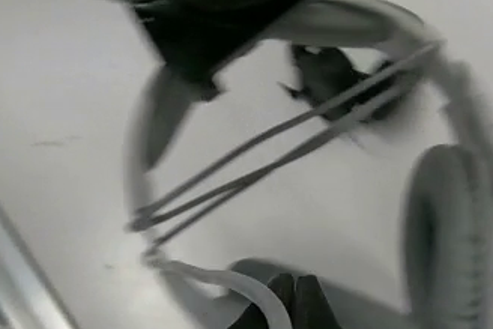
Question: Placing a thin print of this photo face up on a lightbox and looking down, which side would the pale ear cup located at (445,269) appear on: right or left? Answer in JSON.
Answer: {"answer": "right"}

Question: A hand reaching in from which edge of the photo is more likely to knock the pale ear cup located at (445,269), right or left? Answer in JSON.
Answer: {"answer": "right"}

